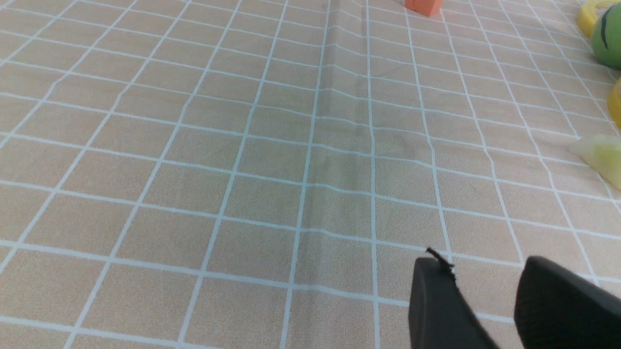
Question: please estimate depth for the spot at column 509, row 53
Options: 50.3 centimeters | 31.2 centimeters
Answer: 50.3 centimeters

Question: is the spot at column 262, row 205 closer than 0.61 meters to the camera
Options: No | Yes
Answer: Yes

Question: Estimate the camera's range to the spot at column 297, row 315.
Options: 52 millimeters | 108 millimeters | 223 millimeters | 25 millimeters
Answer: 223 millimeters

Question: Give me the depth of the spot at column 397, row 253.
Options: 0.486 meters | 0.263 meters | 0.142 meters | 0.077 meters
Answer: 0.263 meters

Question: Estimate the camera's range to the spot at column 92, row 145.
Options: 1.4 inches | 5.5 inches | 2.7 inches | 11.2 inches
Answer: 11.2 inches

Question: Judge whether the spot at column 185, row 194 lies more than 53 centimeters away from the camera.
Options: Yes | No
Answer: No

